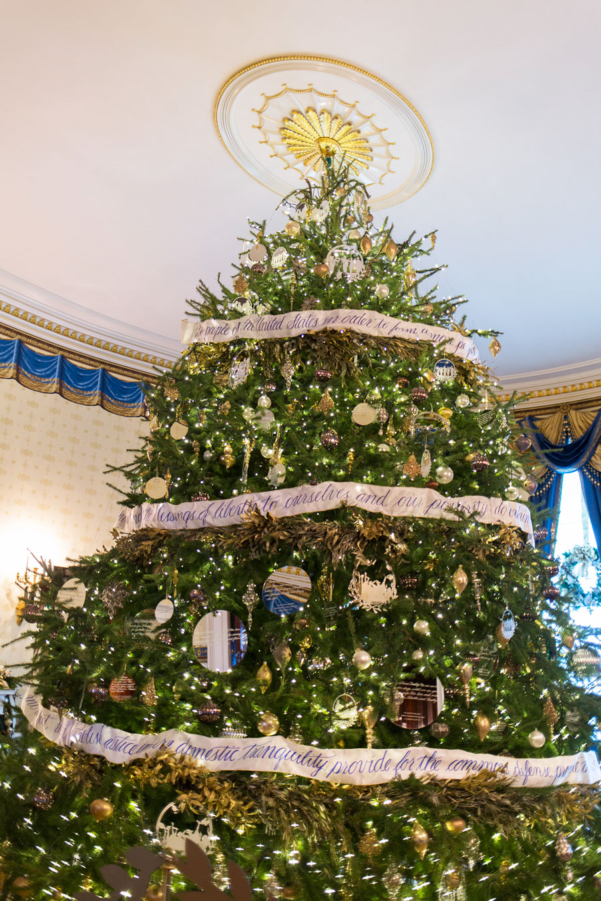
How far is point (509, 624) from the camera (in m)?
1.998
